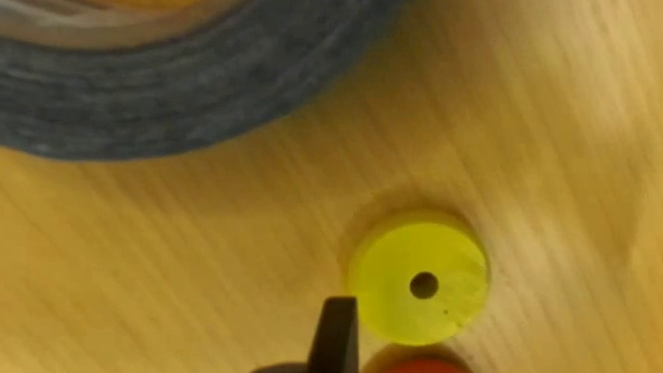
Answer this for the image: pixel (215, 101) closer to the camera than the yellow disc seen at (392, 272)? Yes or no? Yes.
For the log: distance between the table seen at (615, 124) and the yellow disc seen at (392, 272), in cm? 7.0cm.
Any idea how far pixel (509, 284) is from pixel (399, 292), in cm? 3.4cm.
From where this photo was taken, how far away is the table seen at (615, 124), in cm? 17.0cm.
